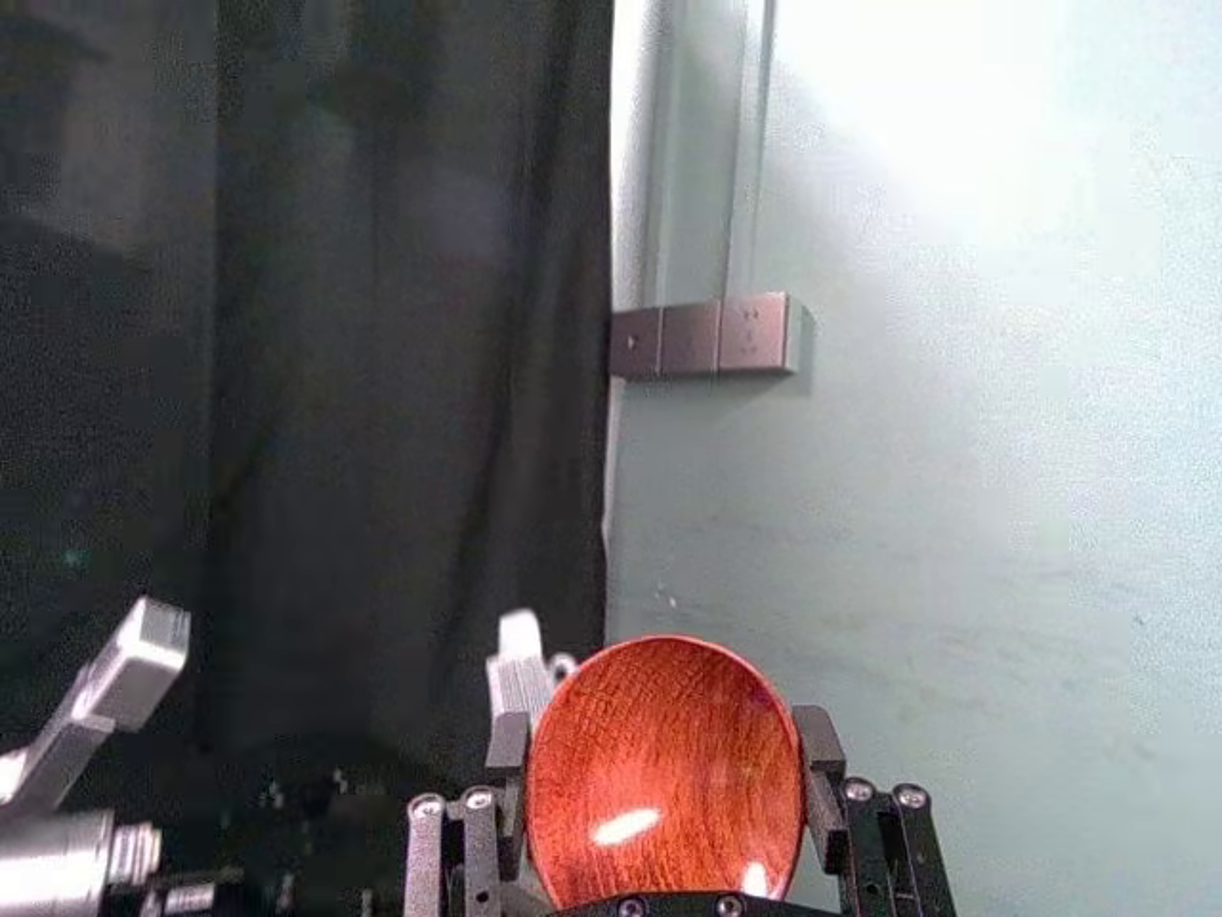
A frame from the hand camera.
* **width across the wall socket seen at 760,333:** 0.091 metres
